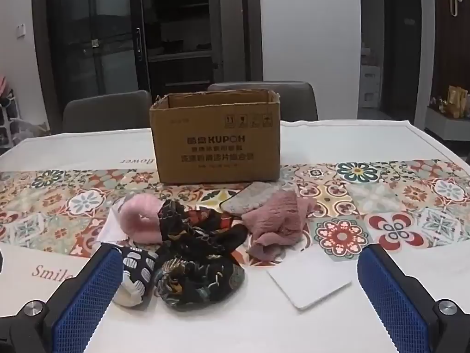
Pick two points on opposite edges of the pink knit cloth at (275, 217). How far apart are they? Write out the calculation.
True span ~ 6.9 cm
Edges: (265, 203), (293, 244)
Span in pixels = sqrt((293 - 265)**2 + (244 - 203)**2) = 50 px
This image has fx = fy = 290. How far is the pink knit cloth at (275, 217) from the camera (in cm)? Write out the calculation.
Distance = focal length * true span / span in pixels = 290 * 6.9 / 50 = 40.0 cm
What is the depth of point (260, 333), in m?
0.260
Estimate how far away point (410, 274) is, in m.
0.302
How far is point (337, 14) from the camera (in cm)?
140.9
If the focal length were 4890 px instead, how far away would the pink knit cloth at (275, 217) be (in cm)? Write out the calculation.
Distance = focal length * true span / span in pixels = 4890 * 6.9 / 50 = 674.8 cm
